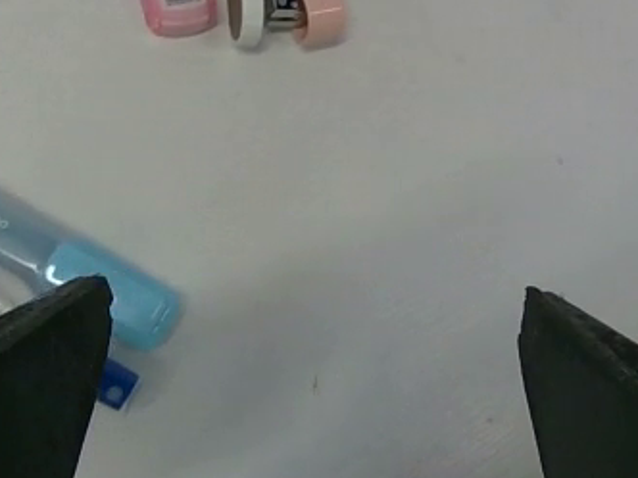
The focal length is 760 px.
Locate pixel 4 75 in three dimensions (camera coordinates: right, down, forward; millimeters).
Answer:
(-111, -58, 268)

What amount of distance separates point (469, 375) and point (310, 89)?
0.426 ft

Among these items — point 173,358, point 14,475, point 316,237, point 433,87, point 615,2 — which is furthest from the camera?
point 615,2

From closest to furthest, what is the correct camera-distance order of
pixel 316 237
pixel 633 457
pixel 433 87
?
pixel 633 457 < pixel 316 237 < pixel 433 87

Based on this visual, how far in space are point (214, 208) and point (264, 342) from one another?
5.3 cm

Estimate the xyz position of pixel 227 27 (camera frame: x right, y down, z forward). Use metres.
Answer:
(-0.036, -0.083, 0.295)

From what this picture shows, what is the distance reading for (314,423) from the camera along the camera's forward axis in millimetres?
279

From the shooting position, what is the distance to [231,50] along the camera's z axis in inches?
11.56

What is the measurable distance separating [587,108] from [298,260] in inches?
6.01

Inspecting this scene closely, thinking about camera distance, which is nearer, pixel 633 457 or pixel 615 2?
pixel 633 457

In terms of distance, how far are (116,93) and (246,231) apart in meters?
0.070

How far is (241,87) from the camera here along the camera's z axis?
292mm

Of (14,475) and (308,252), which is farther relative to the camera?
(308,252)

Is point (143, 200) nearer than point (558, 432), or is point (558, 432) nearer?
point (558, 432)

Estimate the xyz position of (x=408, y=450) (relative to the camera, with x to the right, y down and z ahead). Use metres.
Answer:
(0.034, 0.080, 0.287)

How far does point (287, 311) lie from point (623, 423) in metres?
0.197

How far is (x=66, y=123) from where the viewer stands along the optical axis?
272 millimetres

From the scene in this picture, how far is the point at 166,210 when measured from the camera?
0.276 m

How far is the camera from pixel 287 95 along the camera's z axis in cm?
29.7

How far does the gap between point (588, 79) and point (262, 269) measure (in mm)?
176

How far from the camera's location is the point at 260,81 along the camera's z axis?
0.966 feet

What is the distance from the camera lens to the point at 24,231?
0.251m

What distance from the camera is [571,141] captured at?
1.083 ft
